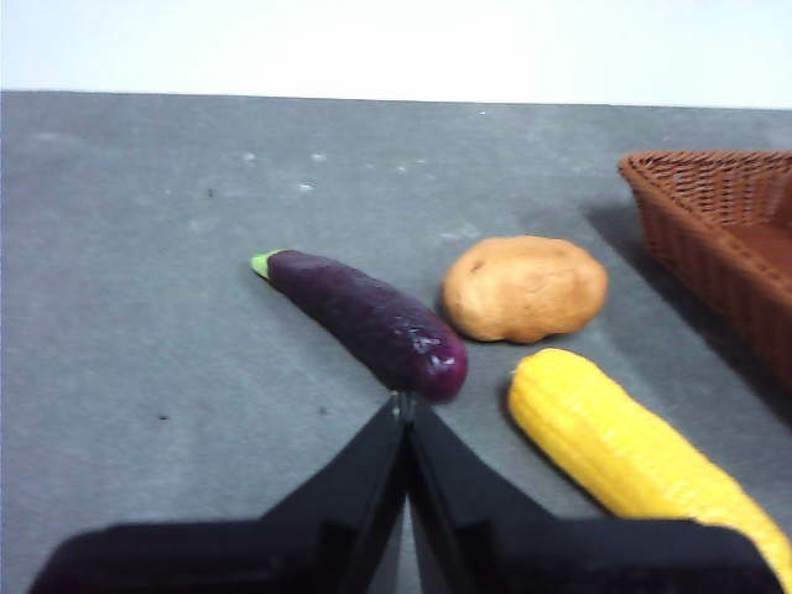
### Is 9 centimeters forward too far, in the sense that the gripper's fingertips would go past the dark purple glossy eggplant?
no

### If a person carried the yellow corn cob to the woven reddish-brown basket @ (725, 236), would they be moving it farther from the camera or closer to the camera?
farther

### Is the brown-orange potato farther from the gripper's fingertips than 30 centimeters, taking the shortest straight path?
no

